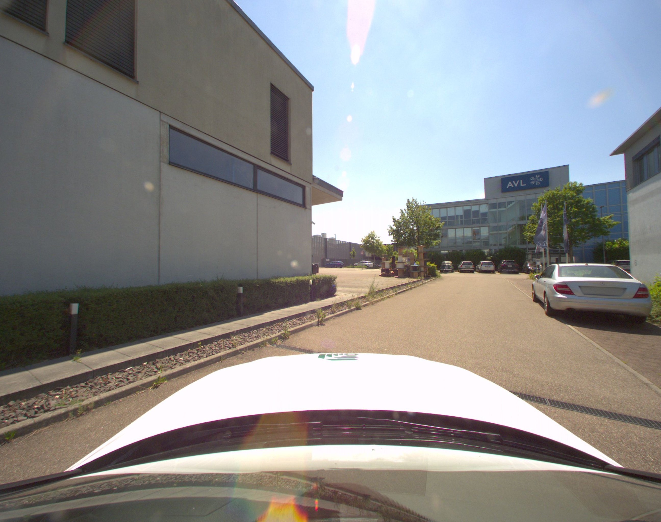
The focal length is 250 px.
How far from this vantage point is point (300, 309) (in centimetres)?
695

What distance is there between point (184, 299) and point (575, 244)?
1559 inches

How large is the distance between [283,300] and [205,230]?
2.88 meters

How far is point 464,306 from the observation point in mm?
8470

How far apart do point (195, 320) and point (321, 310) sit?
280cm

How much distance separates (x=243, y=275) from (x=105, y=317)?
153 inches

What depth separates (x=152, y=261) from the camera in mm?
5580

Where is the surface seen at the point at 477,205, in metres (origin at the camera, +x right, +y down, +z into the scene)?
(23.06, -8.59, 39.98)

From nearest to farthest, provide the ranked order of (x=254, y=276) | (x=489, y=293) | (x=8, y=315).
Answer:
(x=8, y=315)
(x=254, y=276)
(x=489, y=293)

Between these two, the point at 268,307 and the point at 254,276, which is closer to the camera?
the point at 268,307

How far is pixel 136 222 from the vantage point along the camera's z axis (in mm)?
5329

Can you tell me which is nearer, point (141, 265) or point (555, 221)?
point (141, 265)

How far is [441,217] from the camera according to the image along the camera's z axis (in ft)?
138

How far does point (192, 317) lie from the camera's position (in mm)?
5116

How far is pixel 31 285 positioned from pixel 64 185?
5.80 feet

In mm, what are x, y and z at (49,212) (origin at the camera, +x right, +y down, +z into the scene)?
(-4923, -795, 4259)

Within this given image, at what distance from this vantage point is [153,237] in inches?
220

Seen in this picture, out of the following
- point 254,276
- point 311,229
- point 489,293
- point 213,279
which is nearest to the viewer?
point 213,279

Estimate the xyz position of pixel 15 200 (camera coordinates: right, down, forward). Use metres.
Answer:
(-5.08, -0.93, 3.93)

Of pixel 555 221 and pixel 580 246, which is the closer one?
pixel 555 221

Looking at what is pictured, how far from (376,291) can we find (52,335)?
9713 millimetres

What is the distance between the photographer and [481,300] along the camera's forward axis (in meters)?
9.51

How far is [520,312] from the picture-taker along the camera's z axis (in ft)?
23.9
